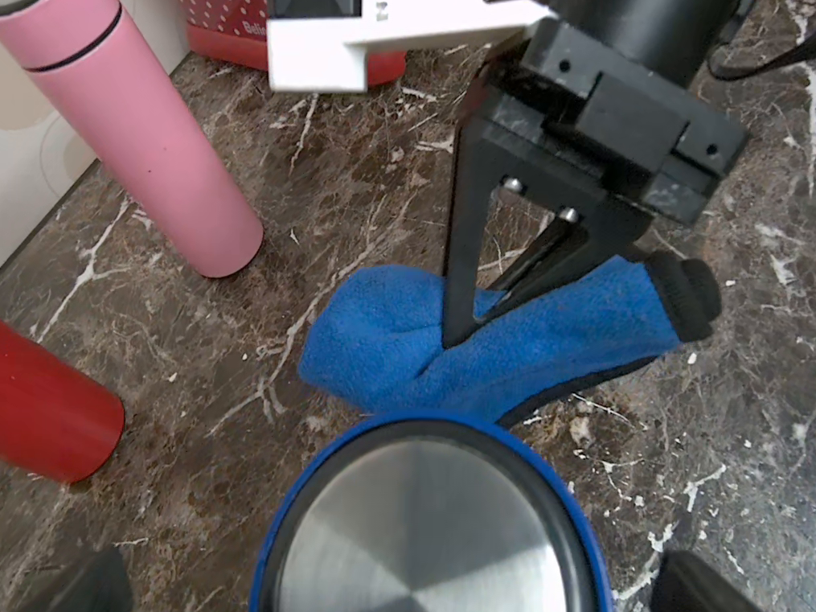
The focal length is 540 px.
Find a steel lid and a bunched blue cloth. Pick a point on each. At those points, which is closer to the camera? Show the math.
Steel lid: at (424, 594), depth ≈ 9.1 cm
Bunched blue cloth: at (414, 341), depth ≈ 20.0 cm
Depths: 9.1 < 20.0
Closer: steel lid
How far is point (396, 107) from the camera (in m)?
0.50
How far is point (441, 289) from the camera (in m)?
0.21
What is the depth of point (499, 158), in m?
0.17
